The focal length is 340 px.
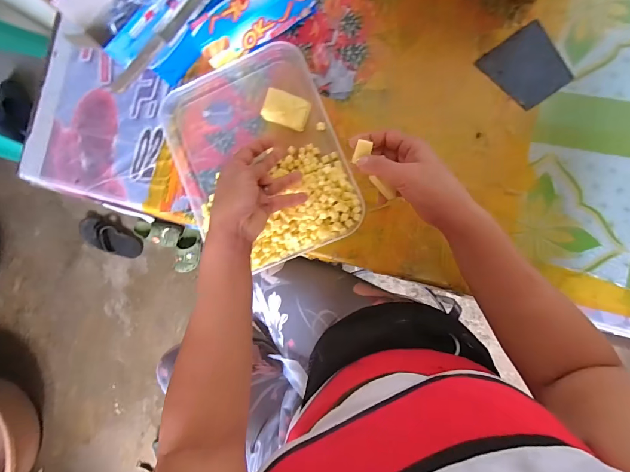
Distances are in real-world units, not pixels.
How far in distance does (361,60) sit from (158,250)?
111.8 cm

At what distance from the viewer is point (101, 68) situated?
566 millimetres

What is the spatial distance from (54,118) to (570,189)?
0.794m

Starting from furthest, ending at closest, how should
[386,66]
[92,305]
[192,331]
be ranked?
[92,305] → [386,66] → [192,331]

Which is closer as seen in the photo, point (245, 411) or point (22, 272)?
point (245, 411)

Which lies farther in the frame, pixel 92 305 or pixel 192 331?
pixel 92 305

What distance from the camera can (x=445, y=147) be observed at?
0.485 m

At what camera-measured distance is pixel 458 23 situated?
1.597 ft

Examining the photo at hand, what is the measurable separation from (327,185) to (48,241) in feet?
5.138

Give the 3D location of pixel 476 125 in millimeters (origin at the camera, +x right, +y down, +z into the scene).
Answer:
(226, -155, 477)

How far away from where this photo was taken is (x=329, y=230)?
18.86 inches

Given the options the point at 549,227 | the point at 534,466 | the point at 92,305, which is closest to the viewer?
the point at 534,466

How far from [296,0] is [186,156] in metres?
0.278

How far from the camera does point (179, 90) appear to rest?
1.769 feet

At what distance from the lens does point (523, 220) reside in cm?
45.2

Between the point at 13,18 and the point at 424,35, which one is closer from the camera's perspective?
the point at 424,35

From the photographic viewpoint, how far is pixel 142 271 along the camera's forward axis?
136.1cm

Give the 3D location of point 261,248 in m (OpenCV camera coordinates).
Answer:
(-0.078, 0.018, 0.494)

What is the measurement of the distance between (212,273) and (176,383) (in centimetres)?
11.4

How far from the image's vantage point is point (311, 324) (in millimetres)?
522

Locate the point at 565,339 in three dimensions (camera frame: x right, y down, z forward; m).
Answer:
(0.249, 0.103, 0.337)

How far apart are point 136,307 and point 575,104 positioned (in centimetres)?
148.6

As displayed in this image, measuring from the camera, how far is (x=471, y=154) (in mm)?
477
